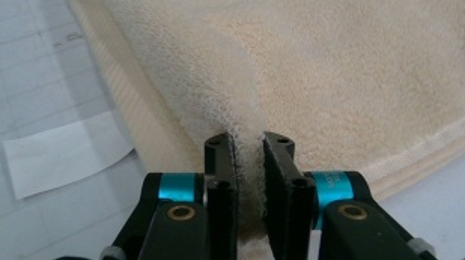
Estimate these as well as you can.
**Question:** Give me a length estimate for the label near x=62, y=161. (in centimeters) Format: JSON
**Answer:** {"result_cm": 4.9}

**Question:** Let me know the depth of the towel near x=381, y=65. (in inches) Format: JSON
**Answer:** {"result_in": 6.0}

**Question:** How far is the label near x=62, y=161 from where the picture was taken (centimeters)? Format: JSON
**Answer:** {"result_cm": 13.6}

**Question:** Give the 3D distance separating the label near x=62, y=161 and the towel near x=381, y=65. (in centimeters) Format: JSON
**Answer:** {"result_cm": 14.9}

